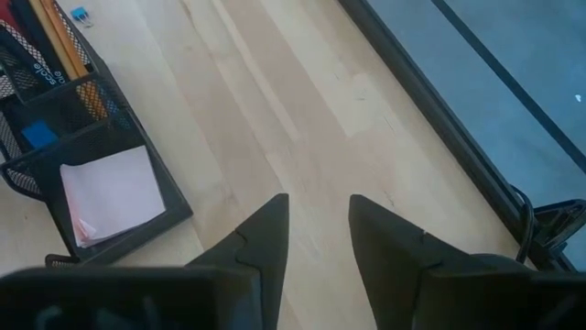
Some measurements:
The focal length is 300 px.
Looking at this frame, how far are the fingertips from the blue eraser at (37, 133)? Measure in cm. 28.8 cm
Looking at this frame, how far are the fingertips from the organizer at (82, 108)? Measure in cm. 23.8 cm
